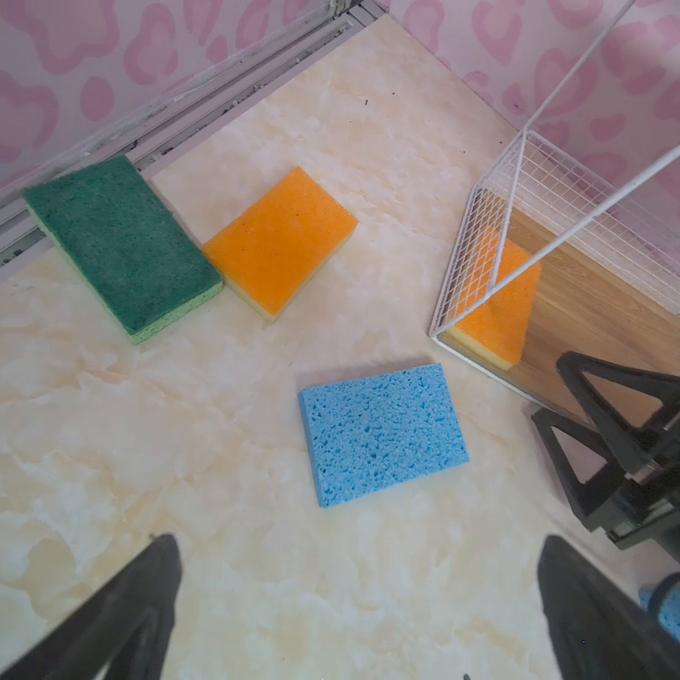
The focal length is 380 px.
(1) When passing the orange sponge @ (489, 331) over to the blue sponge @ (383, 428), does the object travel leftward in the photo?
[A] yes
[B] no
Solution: [A]
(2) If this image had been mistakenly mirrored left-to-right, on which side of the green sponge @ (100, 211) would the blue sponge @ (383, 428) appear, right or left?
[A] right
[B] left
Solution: [B]
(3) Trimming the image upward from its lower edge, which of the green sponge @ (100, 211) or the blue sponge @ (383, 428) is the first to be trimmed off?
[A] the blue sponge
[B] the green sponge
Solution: [A]
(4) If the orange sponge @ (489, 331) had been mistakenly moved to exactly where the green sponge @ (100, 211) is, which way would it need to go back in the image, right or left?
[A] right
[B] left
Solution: [A]
